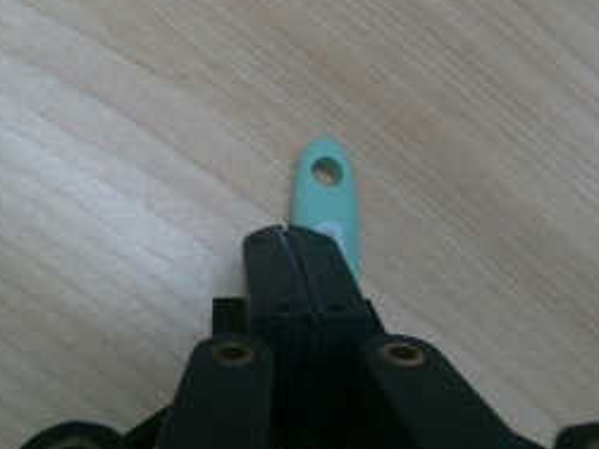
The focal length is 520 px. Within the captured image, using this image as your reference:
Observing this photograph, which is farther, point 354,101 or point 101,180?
point 354,101

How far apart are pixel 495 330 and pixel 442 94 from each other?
6.2 centimetres

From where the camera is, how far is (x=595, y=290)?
0.137 metres

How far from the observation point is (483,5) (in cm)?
15.3

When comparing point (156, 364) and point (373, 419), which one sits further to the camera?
point (156, 364)

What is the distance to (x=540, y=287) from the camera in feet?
0.438

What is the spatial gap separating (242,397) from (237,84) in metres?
0.089

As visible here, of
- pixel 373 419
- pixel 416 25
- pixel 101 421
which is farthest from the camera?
pixel 416 25

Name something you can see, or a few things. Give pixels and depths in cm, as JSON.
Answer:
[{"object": "mint-green flat handle", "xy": [325, 185], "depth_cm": 12.9}]

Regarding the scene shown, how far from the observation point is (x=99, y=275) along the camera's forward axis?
4.33 inches

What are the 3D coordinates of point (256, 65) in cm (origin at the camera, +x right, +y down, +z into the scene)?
(-1.1, -4.0, 13.2)

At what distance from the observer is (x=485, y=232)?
13.4cm

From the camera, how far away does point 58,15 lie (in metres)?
0.124

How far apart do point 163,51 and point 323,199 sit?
2.14 inches

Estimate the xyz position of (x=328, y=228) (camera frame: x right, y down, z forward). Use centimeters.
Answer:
(0.6, 0.1, 12.2)

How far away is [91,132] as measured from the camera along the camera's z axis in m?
0.118

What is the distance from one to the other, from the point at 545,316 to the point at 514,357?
1.3 centimetres

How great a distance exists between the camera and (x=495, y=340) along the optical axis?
0.418 ft
